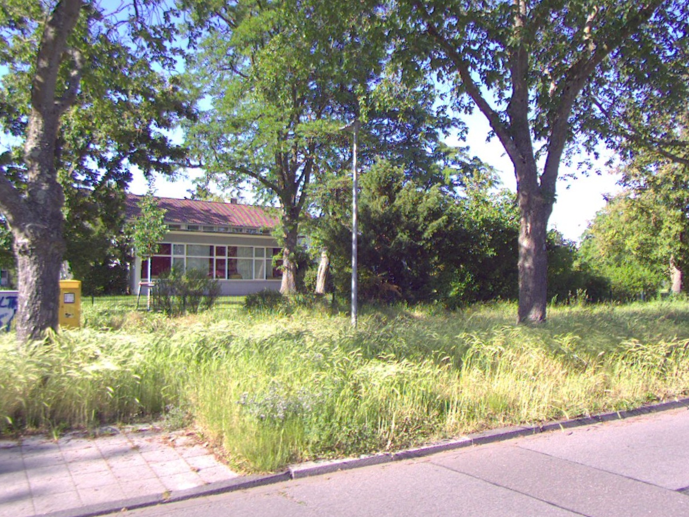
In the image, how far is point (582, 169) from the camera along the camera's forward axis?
20.5 meters

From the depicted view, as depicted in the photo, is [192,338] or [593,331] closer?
[192,338]

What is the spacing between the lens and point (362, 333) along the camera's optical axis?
29.6ft

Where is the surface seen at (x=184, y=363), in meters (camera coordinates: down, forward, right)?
(1.30, 7.39, -2.07)

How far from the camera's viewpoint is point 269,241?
1712 inches

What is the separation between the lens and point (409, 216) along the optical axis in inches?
826

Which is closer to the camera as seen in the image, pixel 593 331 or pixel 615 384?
pixel 615 384

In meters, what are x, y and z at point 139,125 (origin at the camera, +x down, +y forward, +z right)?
(-3.56, 15.96, -5.72)

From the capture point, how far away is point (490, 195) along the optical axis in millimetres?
24692

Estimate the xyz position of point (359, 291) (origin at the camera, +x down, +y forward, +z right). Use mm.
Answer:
(1135, 20689, 521)

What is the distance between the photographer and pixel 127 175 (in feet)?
52.3

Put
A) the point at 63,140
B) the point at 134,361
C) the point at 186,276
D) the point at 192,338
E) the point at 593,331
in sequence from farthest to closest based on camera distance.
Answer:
the point at 186,276
the point at 63,140
the point at 593,331
the point at 192,338
the point at 134,361

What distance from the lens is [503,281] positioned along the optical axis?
76.9 feet

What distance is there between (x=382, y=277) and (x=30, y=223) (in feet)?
50.7

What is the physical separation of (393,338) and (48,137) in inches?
206

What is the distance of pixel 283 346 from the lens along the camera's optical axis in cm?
742

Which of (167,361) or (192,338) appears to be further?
(192,338)

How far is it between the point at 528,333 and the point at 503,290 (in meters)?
15.6

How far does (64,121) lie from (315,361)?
978 cm

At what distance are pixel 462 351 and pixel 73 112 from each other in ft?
25.5

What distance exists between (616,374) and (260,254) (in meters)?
36.4

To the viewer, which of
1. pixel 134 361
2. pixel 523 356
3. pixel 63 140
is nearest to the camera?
pixel 134 361

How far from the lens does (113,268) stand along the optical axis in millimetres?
36019
